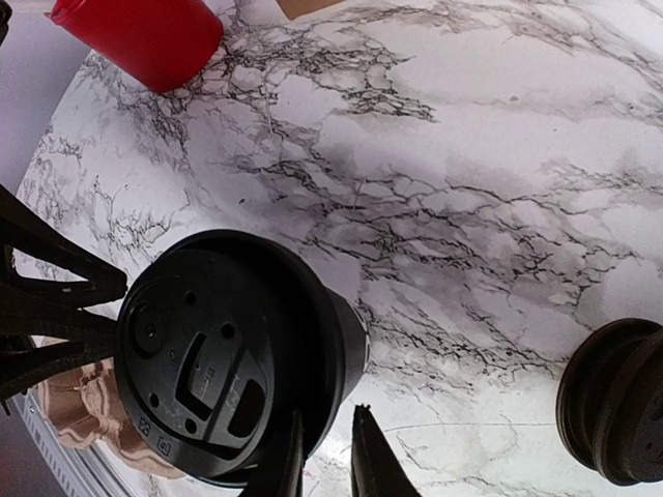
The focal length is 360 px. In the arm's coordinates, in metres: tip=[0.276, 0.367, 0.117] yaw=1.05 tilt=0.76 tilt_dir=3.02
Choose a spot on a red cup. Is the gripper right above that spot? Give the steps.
Red cup: pixel (162, 40)
Going straight down, the gripper lands at: (327, 426)
Error right in the image ≈ -0.168 m
Error up in the image ≈ 0.267 m
Image right, in the arm's axes = (cos(yaw), sin(yaw)) = (cos(1.05), sin(1.05)) = (0.498, 0.867)
Image up, in the arm's axes = (-sin(yaw), cos(yaw)) = (-0.867, 0.498)
Move = error right · image right + error up · image up = -0.168 · (0.498, 0.867) + 0.267 · (-0.867, 0.498) = (-0.315, -0.013) m
Target = tip + move = (0.276, 0.367) + (-0.315, -0.013) = (-0.039, 0.354) m
Length of the move = √((-0.315)² + (-0.013)²) = 0.315 m
Lined up (within 0.02 m)? 0.315 ≥ 0.02, so no
